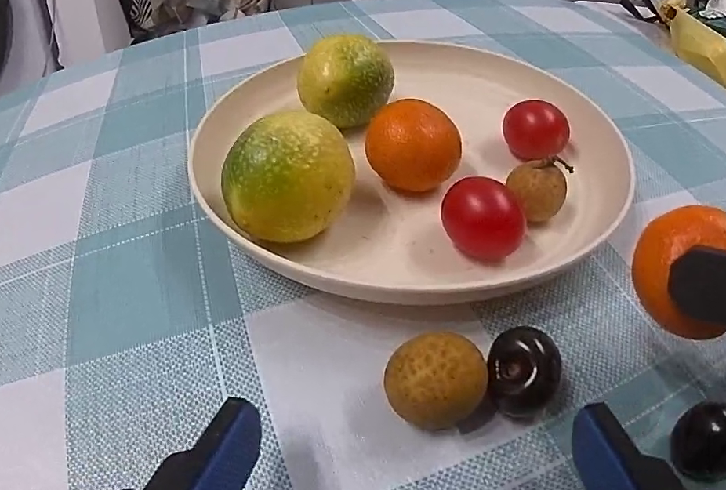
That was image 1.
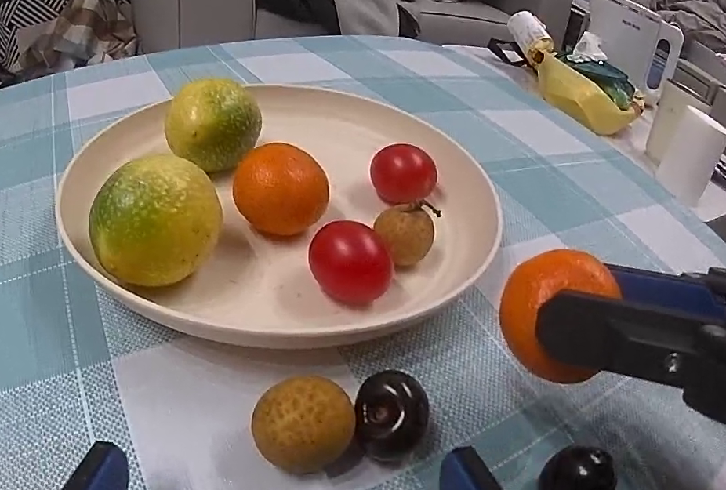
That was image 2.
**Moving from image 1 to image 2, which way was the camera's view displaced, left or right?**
right

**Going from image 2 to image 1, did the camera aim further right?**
no

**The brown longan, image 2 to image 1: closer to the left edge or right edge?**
right edge

